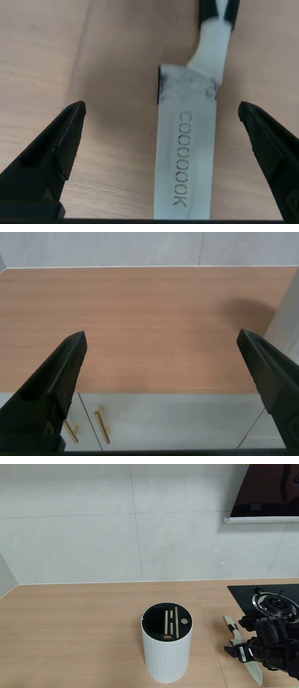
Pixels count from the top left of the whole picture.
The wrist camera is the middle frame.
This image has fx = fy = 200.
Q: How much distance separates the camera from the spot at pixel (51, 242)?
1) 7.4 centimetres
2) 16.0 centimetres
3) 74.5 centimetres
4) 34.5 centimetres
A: 3
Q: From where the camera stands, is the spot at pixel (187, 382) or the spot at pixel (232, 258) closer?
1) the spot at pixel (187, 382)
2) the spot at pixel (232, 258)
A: 1
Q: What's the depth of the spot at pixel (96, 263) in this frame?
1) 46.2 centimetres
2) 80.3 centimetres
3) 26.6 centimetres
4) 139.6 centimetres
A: 2
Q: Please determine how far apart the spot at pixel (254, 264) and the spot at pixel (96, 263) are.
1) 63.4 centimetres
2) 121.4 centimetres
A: 1
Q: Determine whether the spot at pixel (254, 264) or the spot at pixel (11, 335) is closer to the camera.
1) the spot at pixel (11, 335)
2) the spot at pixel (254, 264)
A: 1
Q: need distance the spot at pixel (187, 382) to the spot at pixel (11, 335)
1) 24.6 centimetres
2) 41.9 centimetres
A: 2
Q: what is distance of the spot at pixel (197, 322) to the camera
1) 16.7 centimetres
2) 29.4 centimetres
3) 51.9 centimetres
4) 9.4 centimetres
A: 3
